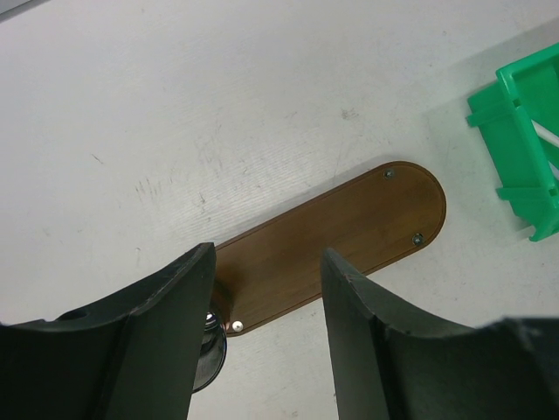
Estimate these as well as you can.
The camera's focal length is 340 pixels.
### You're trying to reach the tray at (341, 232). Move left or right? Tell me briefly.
Right, judging by the image.

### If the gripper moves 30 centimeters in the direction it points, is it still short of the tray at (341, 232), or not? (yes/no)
no

